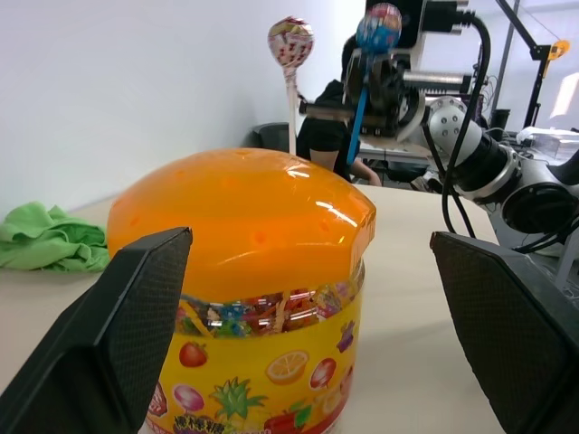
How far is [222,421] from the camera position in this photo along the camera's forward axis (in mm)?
155

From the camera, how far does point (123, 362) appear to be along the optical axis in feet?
0.201

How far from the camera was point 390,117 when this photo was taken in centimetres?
26.8

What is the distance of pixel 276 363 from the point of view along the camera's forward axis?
5.87 inches

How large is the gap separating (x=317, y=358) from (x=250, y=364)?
32mm

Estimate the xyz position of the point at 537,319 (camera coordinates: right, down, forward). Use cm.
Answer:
(4.3, 1.8, 6.1)

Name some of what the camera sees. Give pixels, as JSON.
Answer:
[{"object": "white stick", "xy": [290, 42]}]

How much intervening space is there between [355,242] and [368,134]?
0.159 metres

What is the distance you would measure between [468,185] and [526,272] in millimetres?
321

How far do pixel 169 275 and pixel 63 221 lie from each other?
1.653 feet

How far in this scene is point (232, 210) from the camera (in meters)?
0.142

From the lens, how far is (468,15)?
0.789 feet

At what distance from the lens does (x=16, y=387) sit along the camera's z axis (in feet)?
0.166

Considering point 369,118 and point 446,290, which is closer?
point 446,290

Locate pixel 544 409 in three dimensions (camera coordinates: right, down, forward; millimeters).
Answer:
(43, 33, 60)

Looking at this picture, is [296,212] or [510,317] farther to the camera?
[296,212]

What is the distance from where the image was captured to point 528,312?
6.3 centimetres
